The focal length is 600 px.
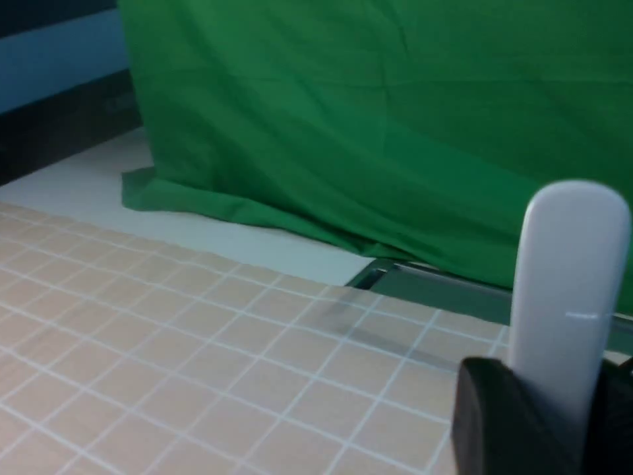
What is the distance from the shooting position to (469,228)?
463 millimetres

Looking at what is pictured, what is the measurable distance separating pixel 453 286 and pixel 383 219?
86 millimetres

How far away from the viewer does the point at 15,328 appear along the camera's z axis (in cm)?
49.6

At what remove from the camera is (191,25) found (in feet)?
1.823

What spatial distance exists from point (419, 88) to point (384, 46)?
1.61 inches

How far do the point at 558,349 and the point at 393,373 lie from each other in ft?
0.966

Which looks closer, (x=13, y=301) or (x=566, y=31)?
(x=566, y=31)

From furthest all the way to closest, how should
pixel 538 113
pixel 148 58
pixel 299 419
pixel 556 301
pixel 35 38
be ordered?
pixel 35 38 > pixel 148 58 > pixel 538 113 > pixel 299 419 > pixel 556 301

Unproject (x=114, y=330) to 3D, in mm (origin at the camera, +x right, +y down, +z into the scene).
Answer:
(-161, 74, 476)

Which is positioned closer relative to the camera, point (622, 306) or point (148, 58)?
point (622, 306)

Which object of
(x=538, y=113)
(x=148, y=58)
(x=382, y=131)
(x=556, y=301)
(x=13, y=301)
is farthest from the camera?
(x=148, y=58)

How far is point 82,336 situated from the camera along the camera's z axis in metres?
0.474

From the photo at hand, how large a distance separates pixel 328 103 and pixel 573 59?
19.3 centimetres

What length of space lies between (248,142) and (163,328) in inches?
8.00

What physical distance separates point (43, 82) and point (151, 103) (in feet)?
3.462

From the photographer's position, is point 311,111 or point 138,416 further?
point 311,111

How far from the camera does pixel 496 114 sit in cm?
42.2

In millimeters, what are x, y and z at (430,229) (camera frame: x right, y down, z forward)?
(92, -6, 485)

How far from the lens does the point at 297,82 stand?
0.510 m

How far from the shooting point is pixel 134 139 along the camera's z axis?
88.9 centimetres

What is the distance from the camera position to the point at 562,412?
0.108 m

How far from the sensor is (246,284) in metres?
0.509

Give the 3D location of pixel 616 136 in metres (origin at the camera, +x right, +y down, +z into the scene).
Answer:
(0.188, -0.063, 0.380)
